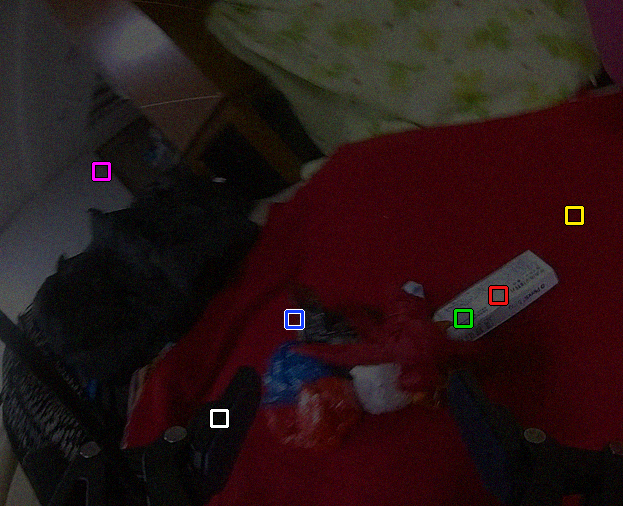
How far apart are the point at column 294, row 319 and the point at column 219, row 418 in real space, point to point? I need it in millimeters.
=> 415 millimetres
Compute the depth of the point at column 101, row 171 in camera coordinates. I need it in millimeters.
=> 3702 millimetres
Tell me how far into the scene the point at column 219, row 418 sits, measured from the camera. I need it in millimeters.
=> 82 millimetres
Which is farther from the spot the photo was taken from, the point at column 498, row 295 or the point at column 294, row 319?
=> the point at column 294, row 319
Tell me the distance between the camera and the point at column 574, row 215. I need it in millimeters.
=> 235 millimetres
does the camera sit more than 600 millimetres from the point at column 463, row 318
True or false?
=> false
